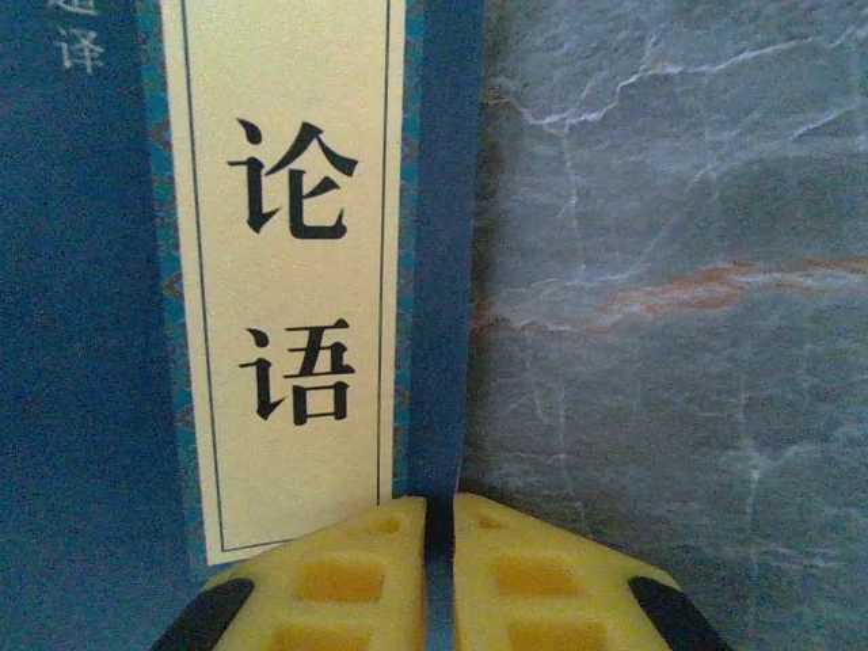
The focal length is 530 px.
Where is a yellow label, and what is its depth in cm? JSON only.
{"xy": [285, 87], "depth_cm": 6.7}
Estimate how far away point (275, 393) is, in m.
0.078
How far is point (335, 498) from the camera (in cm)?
8.5
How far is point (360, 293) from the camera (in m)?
0.078
